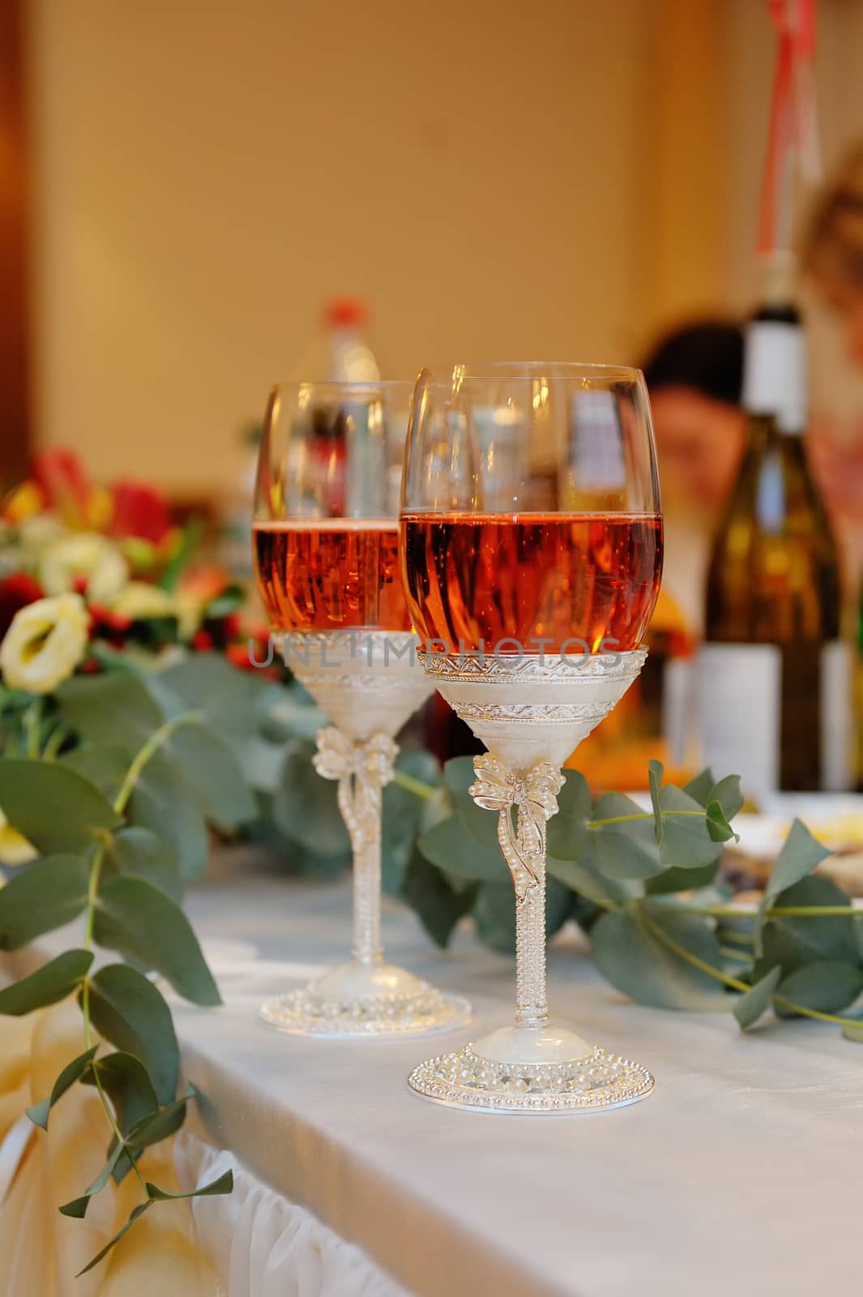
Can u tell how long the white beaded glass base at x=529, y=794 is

139 millimeters

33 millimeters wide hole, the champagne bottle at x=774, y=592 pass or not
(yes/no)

No

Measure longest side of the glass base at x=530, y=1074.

74 millimeters

